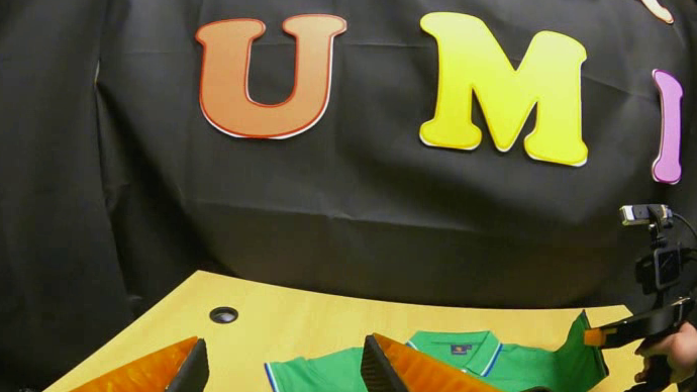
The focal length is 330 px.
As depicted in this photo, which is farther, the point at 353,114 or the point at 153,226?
the point at 153,226

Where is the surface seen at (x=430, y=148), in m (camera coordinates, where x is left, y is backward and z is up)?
(-0.151, -0.570, 0.099)

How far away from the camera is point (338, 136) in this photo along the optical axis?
1.945 ft

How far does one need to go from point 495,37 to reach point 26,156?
0.950 m

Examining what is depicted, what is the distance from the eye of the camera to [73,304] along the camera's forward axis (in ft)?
1.625

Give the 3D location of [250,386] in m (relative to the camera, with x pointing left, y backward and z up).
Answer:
(0.120, -0.346, -0.288)

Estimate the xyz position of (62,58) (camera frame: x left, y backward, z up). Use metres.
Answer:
(0.582, -0.422, 0.358)

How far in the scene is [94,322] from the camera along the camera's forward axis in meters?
0.543

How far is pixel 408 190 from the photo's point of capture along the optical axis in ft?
1.931

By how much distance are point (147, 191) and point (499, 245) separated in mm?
757

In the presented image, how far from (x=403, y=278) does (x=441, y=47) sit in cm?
50.6

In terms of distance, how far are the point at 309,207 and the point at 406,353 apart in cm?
50.2

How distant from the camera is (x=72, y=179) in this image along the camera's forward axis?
49.9 centimetres

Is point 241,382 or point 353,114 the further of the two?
point 353,114

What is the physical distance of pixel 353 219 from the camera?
608mm

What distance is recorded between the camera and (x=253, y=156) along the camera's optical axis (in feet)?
1.996

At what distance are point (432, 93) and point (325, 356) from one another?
0.534 m

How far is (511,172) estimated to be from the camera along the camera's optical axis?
55.4 cm

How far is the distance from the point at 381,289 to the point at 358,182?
251mm

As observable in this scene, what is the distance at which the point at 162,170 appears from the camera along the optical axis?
1.975 feet
